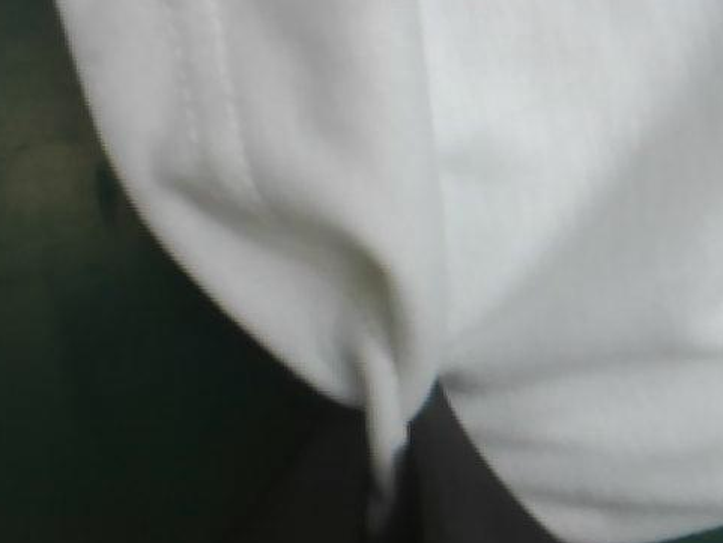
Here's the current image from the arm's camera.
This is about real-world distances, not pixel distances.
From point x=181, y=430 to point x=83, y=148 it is 46 millimeters.
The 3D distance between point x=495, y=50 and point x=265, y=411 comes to 66 millimeters.
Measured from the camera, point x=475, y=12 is 107 millimeters away.
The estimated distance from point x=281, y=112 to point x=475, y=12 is 32 millimeters.
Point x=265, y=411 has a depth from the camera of 119 millimeters.
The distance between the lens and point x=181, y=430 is 120 millimeters.
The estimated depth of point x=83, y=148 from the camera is 105 millimeters.
